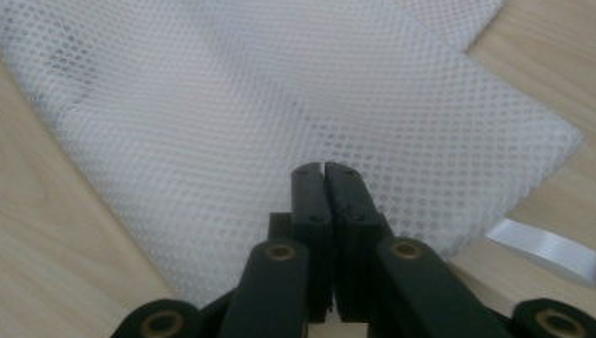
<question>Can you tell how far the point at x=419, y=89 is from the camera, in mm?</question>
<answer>I'd estimate 167 millimeters.</answer>
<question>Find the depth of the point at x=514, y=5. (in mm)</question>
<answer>Around 190 millimeters.</answer>
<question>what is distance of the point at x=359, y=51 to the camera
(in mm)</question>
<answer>Around 180 millimeters.</answer>
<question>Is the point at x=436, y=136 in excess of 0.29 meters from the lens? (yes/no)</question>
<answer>No</answer>
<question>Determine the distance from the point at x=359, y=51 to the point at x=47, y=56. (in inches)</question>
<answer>Looks like 6.0 inches.</answer>
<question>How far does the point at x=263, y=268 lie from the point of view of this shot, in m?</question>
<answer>About 0.066 meters from the camera.</answer>
